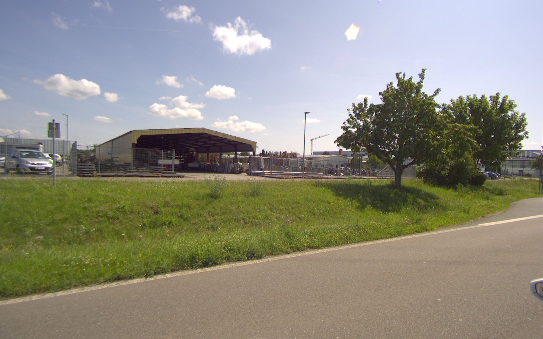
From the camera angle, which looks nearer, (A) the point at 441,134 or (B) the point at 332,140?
(A) the point at 441,134

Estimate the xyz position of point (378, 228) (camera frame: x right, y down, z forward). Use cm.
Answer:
(257, 134, 683)

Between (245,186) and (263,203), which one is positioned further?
(245,186)

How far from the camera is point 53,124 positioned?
7785 mm

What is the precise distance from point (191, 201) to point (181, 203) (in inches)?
13.0

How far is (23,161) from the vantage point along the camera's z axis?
16.3 meters

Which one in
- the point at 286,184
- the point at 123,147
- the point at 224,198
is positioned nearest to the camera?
the point at 224,198

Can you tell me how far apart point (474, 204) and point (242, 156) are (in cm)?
6081

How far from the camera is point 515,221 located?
8657 mm

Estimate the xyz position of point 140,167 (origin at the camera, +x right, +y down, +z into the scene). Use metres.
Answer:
(-11.76, -0.30, 24.57)

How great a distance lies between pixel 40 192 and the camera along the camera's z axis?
7.09 meters

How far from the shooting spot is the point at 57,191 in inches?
284

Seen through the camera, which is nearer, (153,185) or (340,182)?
(153,185)

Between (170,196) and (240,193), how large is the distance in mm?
2309

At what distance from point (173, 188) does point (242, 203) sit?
240 cm

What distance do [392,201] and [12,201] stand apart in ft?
40.0

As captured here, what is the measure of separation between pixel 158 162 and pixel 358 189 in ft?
79.5

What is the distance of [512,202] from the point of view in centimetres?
1451

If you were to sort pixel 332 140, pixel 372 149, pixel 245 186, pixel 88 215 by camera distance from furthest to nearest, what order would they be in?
pixel 332 140 → pixel 372 149 → pixel 245 186 → pixel 88 215

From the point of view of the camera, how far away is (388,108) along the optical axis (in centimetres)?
1335

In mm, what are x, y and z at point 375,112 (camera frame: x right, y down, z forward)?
(5369, -2954, 14592)

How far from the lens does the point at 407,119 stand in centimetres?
1244

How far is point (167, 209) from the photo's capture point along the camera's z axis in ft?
24.3
